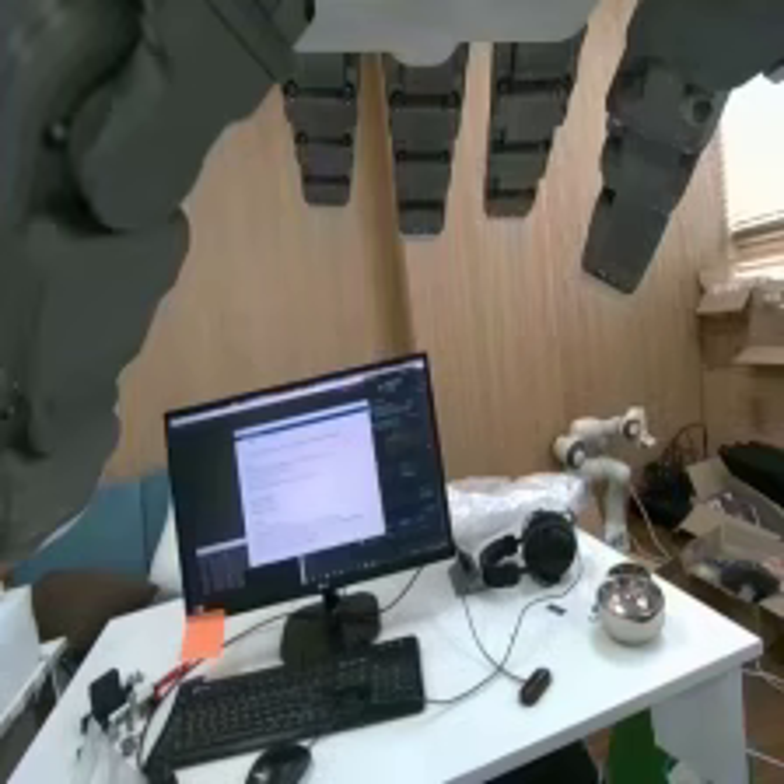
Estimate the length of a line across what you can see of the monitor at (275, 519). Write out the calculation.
True size ≈ 53.2 cm
Opposite edges: (179, 533), (443, 496)
Size in the image = √((443 − 179)² + (533 − 496)²) = 267 px
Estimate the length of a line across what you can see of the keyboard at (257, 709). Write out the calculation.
True size ≈ 43.7 cm
Opposite edges: (165, 728), (422, 676)
Size in the image = √((422 − 165)² + (728 − 676)²) = 262 px
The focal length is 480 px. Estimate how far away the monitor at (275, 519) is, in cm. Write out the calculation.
Distance from the camera = focal length × true size / size in the image = 480 × 53.2 / 267 = 95.6 cm
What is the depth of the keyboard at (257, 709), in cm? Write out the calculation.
Distance from the camera = focal length × true size / size in the image = 480 × 43.7 / 262 = 80.1 cm
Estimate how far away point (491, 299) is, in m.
2.657
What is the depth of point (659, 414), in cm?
321.2
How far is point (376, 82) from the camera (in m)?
2.710
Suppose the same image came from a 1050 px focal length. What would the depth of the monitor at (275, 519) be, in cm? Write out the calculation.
Distance from the camera = focal length × true size / size in the image = 1050 × 53.2 / 267 = 209.2 cm
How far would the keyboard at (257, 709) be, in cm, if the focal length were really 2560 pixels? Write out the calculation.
Distance from the camera = focal length × true size / size in the image = 2560 × 43.7 / 262 = 427.0 cm
